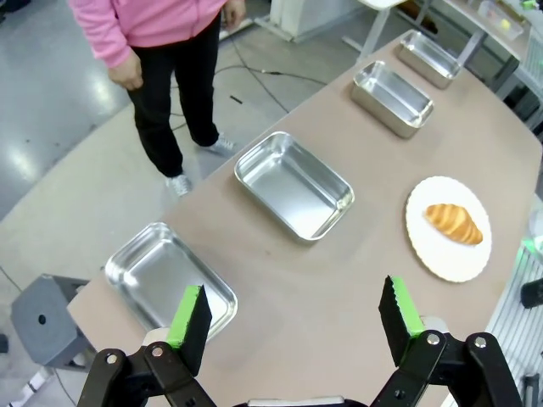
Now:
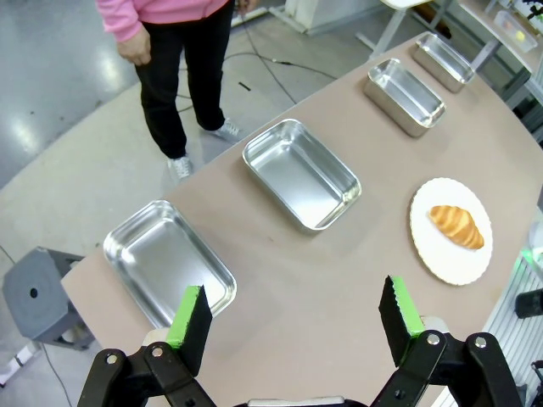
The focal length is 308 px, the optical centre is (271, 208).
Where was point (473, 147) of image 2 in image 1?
[465, 142]
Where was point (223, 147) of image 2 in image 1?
[218, 162]
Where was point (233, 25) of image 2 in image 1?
[220, 39]
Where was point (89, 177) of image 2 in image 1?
[89, 201]
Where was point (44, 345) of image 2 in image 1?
[56, 370]
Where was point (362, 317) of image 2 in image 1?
[365, 322]
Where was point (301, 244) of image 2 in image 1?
[298, 255]
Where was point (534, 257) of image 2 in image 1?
[536, 246]
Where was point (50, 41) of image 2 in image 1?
[40, 68]
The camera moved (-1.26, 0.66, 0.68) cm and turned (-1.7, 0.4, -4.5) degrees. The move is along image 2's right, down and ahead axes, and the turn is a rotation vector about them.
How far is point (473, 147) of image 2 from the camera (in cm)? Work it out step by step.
Match in image 1: (465, 142)
Lens distortion: too large to triangulate
Estimated depth ≈ 64.6 cm
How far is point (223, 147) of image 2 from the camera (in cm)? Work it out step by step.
Match in image 1: (218, 162)
Lens distortion: small
Without the rotation = (218, 162) rotated by (1.7, -0.4, 4.5) degrees = (220, 148)
Disparity in x = 220 - 223 = -3 px, too small to triangulate
Estimated depth ≈ 157.9 cm
